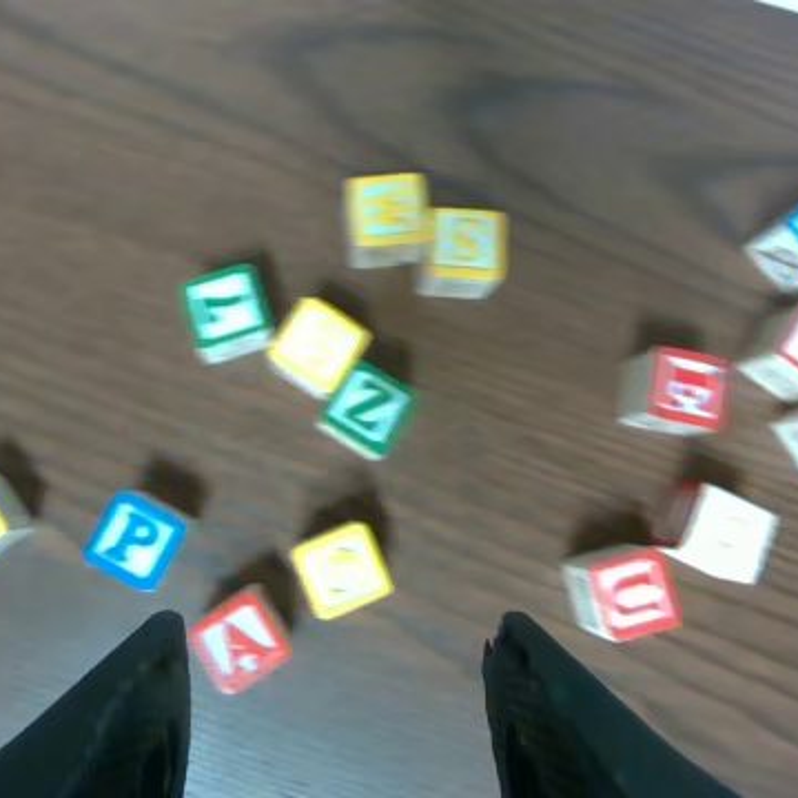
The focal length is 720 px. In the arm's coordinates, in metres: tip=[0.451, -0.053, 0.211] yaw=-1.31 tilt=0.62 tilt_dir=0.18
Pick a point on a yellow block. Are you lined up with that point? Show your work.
Yellow block: pixel (340, 566)
Going straight down, the gripper lands at: (302, 566)
Gap right in the image ~ 0.016 m
Gap up in the image ~ 0.000 m
Image right, in the arm's axes = (cos(yaw), sin(yaw)) = (cos(-1.31), sin(-1.31)) = (0.258, -0.966)
Image up, in the arm's axes = (-sin(yaw), cos(yaw)) = (0.966, 0.258)
Move = gap right * image right + gap up * image up = 0.016 * (0.258, -0.966) + 0.000 * (0.966, 0.258) = (0.004, -0.015) m
Target = tip + move = (0.451, -0.053) + (0.004, -0.015) = (0.455, -0.068) m
Length of the move = sqrt(0.004**2 + (-0.015)**2) = 0.016 m
Lined up (within 0.02 m)? 0.016 < 0.02, so yes
